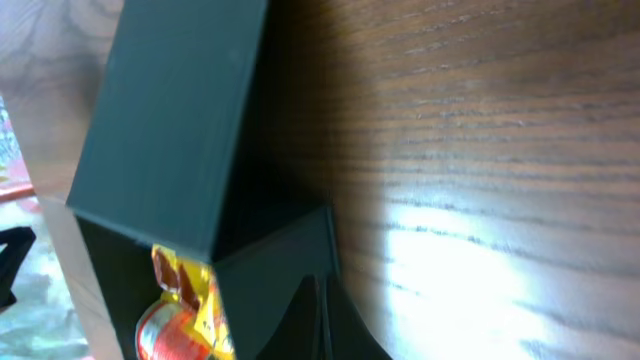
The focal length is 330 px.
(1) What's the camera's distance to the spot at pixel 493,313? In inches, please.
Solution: 5.9 in.
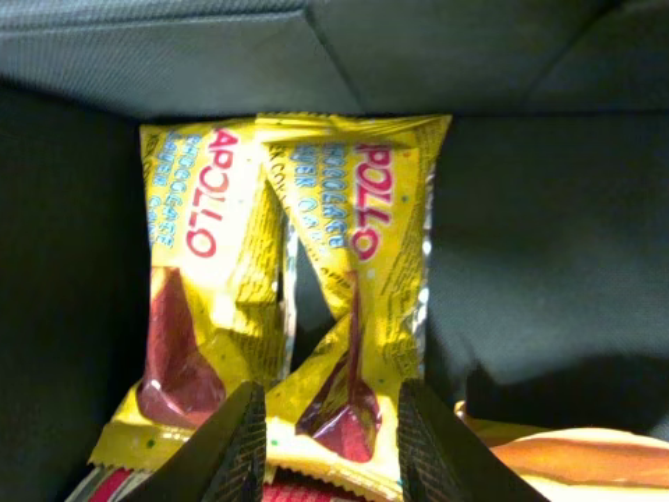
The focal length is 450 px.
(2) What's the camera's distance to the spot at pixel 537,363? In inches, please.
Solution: 5.3 in.
